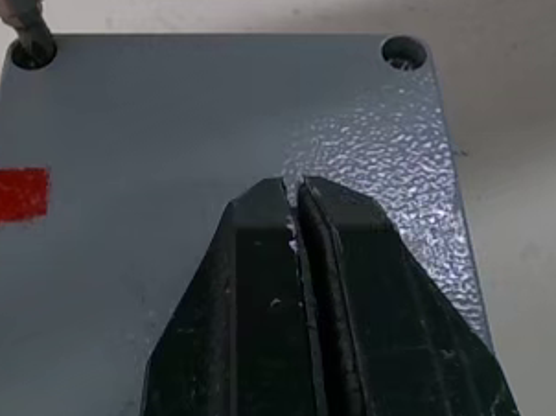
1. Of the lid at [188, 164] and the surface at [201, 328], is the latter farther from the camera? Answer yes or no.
No
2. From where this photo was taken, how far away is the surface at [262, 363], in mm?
Approx. 66 millimetres
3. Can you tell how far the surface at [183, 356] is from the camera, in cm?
Approx. 7.1 centimetres
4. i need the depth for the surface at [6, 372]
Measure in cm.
Approx. 9.2 centimetres
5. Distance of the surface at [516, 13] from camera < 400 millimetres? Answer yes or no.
Yes
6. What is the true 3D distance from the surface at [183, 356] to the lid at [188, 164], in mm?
Approx. 43 millimetres
